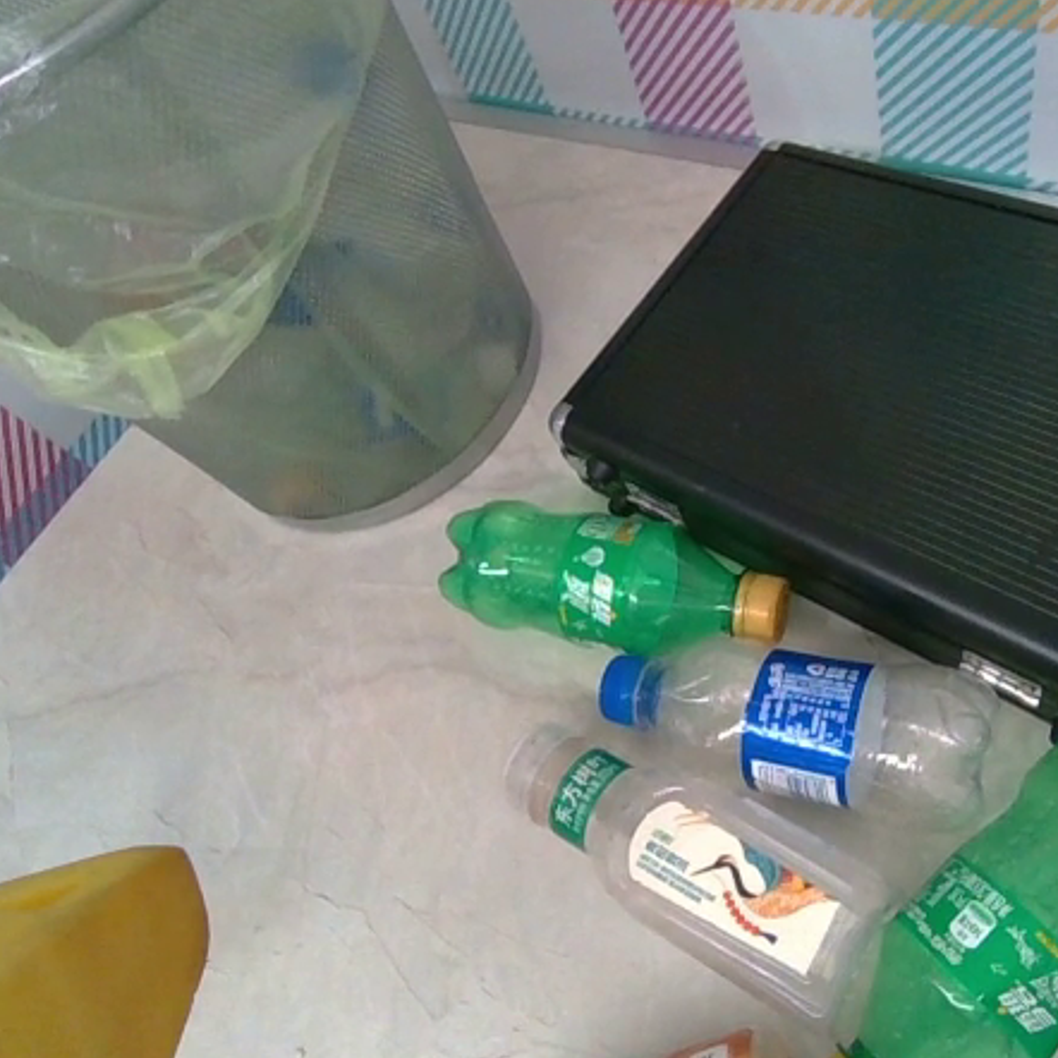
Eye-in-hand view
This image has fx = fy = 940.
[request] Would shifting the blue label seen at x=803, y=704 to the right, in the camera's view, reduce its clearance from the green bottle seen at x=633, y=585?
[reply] No.
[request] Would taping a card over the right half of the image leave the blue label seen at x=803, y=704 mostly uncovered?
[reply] No.
